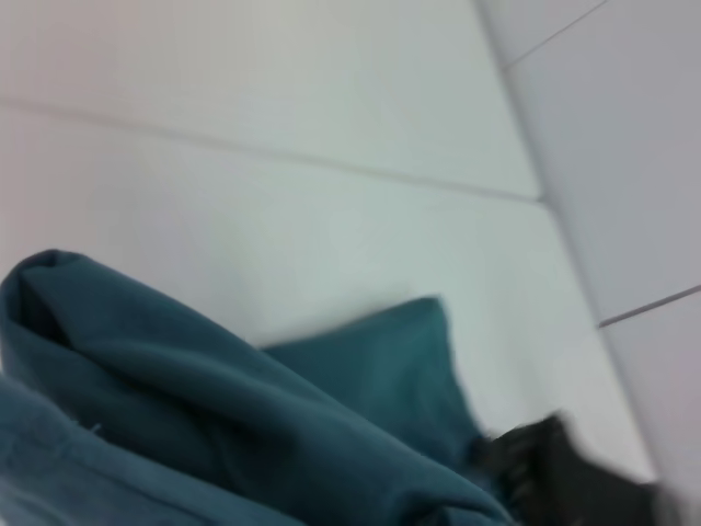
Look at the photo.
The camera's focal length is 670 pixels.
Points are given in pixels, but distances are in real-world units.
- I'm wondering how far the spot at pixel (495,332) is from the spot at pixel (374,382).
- 22 cm
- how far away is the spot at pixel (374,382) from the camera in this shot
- 50 cm
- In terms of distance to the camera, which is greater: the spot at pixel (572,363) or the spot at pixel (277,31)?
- the spot at pixel (572,363)
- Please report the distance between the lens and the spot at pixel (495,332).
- 68 cm
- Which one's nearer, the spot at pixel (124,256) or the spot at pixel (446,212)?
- the spot at pixel (124,256)
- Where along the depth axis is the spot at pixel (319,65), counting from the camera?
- 64 cm
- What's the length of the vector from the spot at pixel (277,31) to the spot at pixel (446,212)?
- 25 cm
